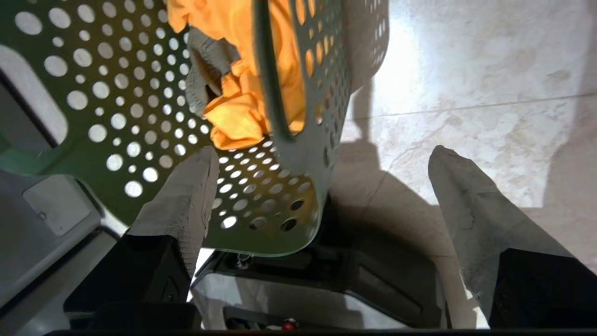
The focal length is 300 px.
The 3D distance between the point at 224,298 and the point at 410,197 comes to 405 millimeters.
In this photo, of the point at 416,241 and the point at 95,38, the one closer to the camera is the point at 95,38.
In the real scene, the point at 358,170 and the point at 95,38 are separated by 476 millimeters, point to point.
From the lens, the point at 458,98 is about 481 millimeters away.
The picture puts the point at 358,170 at a depth of 620 millimeters.
Along the camera's viewing axis, the point at 224,298 is 527 millimeters out.
Looking through the camera, the point at 536,52 is about 415 millimeters away.
